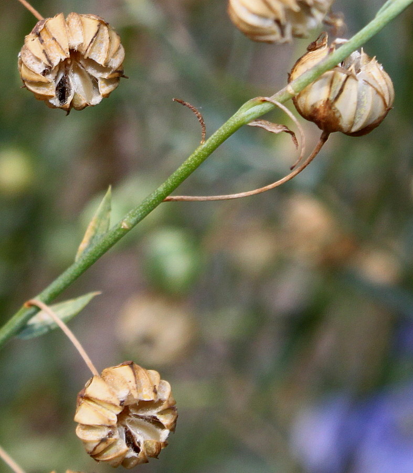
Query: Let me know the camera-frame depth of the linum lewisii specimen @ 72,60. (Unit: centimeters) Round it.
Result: 7 cm
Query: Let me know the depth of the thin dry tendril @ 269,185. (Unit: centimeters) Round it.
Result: 7 cm
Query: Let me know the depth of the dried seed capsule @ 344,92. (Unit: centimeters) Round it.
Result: 6 cm
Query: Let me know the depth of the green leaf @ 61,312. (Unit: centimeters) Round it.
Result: 8 cm
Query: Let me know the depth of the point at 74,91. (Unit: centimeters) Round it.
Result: 7 cm
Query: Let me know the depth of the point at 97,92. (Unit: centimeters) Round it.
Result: 7 cm
